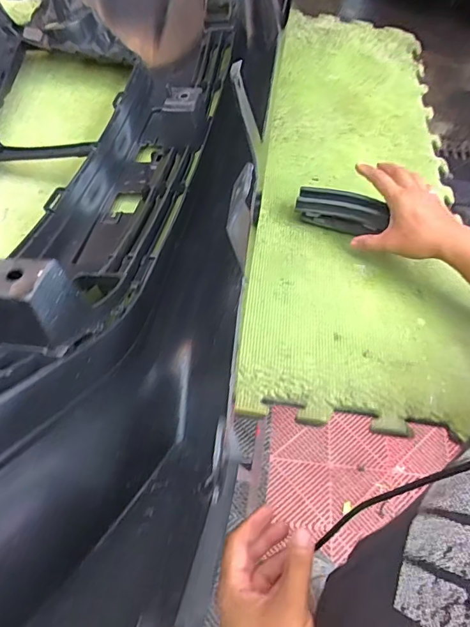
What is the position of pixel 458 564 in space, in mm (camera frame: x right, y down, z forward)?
(138, 155, 290)

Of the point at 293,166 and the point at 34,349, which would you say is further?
the point at 293,166

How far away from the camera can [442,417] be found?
1.689ft

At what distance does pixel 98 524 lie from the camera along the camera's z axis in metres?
0.317

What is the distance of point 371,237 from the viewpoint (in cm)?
65.6

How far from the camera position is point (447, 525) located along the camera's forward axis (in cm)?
31.6

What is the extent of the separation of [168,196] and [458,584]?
1.631ft

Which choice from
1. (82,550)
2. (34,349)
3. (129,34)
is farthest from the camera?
(129,34)

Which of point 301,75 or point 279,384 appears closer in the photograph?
point 279,384

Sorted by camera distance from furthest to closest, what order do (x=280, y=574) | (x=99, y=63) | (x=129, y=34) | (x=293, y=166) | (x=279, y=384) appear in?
(x=129, y=34) → (x=99, y=63) → (x=293, y=166) → (x=279, y=384) → (x=280, y=574)

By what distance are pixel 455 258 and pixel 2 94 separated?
86.0cm

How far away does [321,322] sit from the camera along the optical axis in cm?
59.3

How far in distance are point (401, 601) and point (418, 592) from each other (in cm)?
2.0

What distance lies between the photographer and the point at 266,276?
641mm

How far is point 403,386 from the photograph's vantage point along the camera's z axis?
1.752 feet

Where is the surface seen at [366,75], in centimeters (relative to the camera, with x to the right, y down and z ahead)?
(28.3, -51.3, 101.4)

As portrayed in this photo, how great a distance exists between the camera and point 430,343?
23.04 inches

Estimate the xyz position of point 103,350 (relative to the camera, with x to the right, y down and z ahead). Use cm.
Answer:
(-11.1, 3.1, 39.7)

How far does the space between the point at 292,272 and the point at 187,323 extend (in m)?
0.202

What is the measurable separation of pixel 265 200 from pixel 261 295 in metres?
0.226

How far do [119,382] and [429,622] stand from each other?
0.283 m

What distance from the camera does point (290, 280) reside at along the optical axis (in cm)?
63.9

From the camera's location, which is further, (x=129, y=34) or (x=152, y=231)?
(x=129, y=34)
